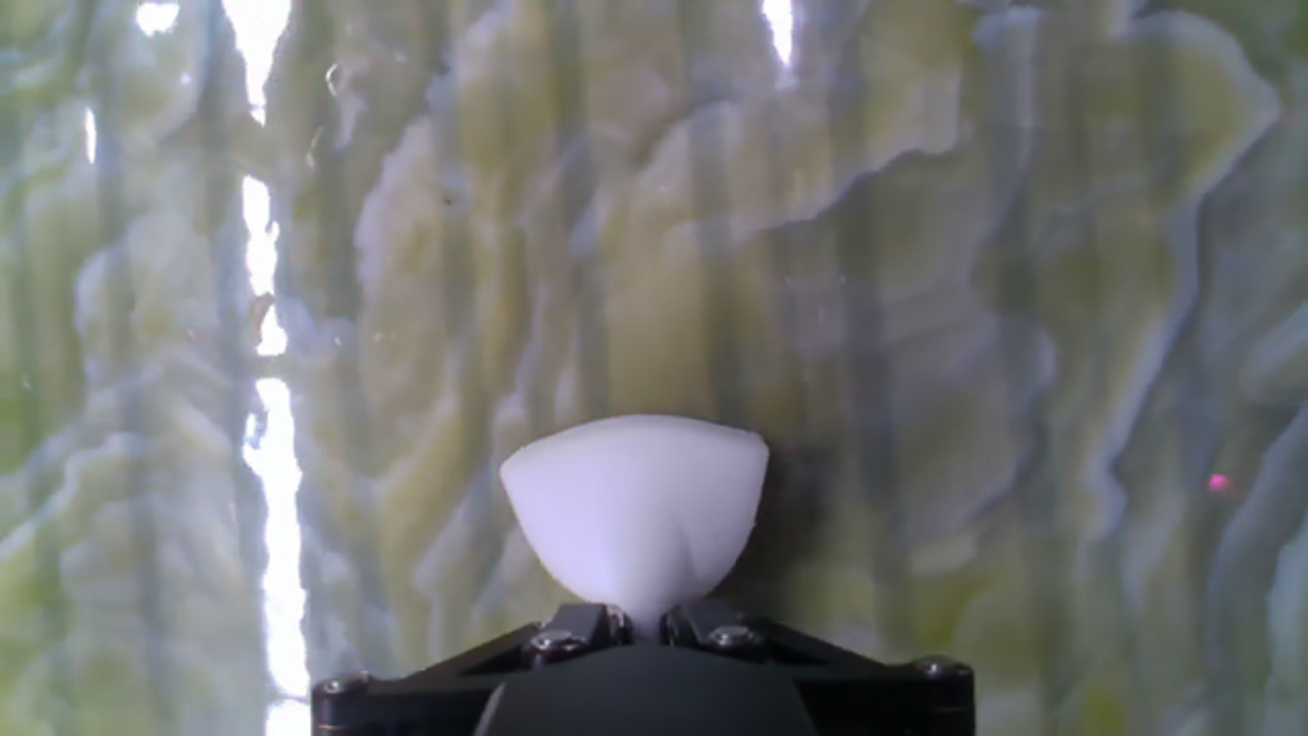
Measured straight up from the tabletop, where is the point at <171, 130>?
Its height is 0.0 cm.

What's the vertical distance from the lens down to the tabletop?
The camera is at 26.5 cm.

